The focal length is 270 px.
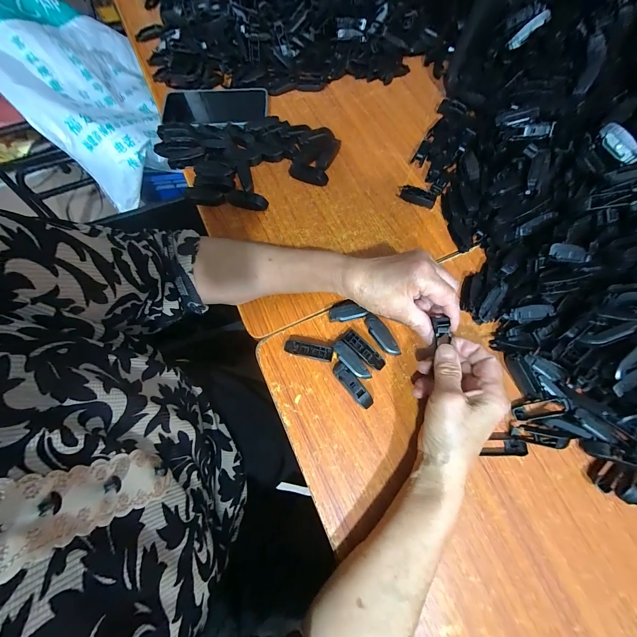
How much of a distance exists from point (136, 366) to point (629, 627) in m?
0.526

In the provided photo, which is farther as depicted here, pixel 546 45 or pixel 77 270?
pixel 546 45

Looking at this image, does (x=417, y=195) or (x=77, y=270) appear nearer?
(x=77, y=270)

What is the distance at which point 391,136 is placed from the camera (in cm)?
43.8

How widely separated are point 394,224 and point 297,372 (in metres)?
0.244

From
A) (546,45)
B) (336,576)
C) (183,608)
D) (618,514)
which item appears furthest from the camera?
(546,45)

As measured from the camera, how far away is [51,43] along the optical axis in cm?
66.2

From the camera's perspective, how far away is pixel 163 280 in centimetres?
29.2

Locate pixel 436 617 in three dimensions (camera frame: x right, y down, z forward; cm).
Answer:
(11.3, 28.7, 26.3)

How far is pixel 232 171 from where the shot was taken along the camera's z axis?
39.3 cm

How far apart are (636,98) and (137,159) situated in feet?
2.984

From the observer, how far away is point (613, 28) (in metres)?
0.328

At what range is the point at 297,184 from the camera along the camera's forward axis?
0.406 meters

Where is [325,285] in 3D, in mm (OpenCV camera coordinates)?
(8, -37, 306)

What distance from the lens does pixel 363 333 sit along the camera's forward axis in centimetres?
33.5

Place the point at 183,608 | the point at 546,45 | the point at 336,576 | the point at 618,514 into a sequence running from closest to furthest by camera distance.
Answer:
1. the point at 183,608
2. the point at 336,576
3. the point at 618,514
4. the point at 546,45

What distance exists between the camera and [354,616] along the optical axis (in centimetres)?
21.9

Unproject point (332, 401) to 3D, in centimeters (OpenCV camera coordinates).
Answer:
(1.6, 9.4, 31.1)

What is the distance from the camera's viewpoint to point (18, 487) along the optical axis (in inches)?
5.61

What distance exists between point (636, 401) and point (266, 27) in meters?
0.702

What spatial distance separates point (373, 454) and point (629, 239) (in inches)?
13.70

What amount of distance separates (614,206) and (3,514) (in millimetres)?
533
